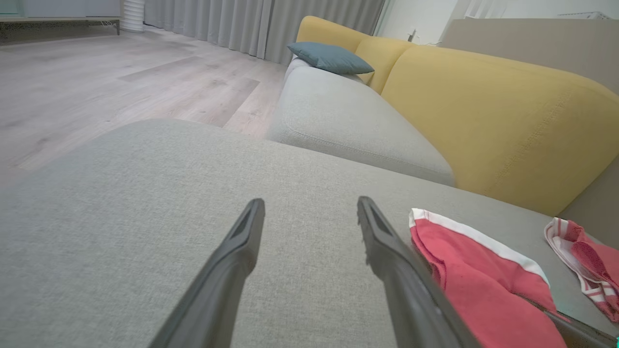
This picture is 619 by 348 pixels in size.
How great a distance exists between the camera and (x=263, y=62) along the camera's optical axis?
319.2 cm

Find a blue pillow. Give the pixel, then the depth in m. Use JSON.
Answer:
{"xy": [329, 58], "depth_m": 1.558}

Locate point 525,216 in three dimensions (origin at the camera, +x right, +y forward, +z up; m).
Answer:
(0.441, 0.467, -0.066)

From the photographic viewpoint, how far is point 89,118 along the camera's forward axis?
963 mm

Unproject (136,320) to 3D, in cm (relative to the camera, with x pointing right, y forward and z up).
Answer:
(-11.5, 15.1, -9.0)

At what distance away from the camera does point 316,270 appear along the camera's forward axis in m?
0.216

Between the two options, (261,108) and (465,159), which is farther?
(261,108)

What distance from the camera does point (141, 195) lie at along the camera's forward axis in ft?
0.778

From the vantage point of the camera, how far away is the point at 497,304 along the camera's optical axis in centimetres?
18.5

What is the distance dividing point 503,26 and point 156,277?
163.9 cm

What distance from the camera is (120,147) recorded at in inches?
11.89

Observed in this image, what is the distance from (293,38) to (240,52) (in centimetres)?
77.8

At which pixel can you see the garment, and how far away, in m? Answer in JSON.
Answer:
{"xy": [473, 270], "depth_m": 0.203}

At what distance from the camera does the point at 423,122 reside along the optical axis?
1001 millimetres

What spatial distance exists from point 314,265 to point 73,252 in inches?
7.66

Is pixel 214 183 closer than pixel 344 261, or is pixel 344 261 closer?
pixel 344 261

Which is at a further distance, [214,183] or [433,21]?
[433,21]

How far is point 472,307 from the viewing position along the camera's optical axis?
18.6 centimetres

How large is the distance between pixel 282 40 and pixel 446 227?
3.754 m
